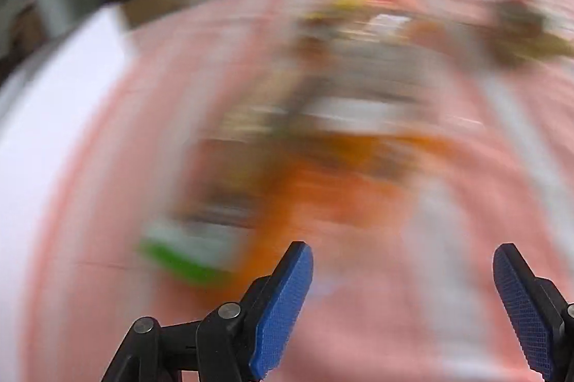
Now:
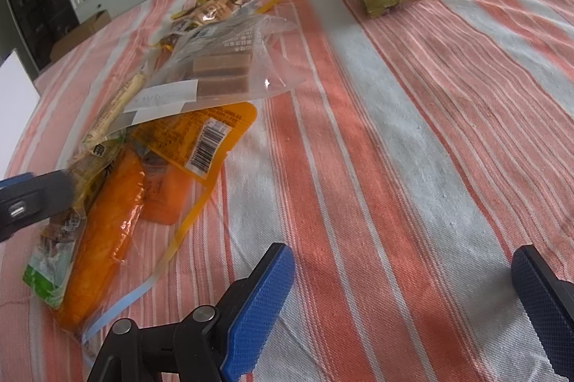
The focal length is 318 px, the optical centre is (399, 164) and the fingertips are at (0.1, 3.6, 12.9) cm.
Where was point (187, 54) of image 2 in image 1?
[356, 69]
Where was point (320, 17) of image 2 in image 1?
[460, 55]
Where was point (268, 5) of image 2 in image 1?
[411, 32]
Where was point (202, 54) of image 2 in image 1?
[375, 73]
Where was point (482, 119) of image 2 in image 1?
out of view
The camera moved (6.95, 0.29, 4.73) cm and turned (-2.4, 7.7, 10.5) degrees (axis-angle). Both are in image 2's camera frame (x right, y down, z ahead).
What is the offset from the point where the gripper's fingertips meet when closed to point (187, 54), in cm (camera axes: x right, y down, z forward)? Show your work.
Match in image 1: (356, 69)
Lens distortion: too large to triangulate
Depth by eye ≈ 16.1 cm
Right of the camera ≈ -13.6 cm
Down from the camera ≈ -7.0 cm
Offset = (right, down, depth) - fingertips = (-13.6, -7.0, 16.1) - (0.1, 3.6, 12.9) = (-13.7, -10.6, 3.2) cm
Between the fingers? no
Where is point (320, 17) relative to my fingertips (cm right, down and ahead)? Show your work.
Match in image 1: (460, 55)
Lens distortion: too large to triangulate
Depth by eye ≈ 25.0 cm
Right of the camera ≈ -6.9 cm
Down from the camera ≈ -12.8 cm
Offset = (right, down, depth) - fingertips = (-6.9, -12.8, 25.0) - (0.1, 3.6, 12.9) = (-7.0, -16.4, 12.1) cm
Between the fingers? no
